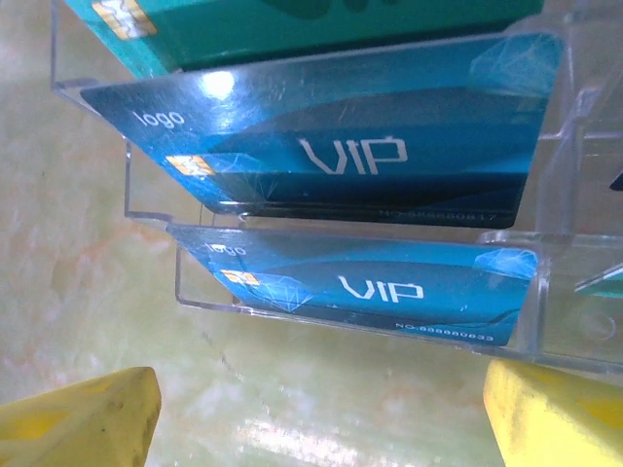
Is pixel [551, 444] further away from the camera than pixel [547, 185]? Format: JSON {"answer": false}
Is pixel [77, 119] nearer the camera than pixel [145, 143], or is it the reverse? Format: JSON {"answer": "pixel [145, 143]"}
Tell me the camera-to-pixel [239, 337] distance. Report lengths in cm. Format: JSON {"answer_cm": 14}
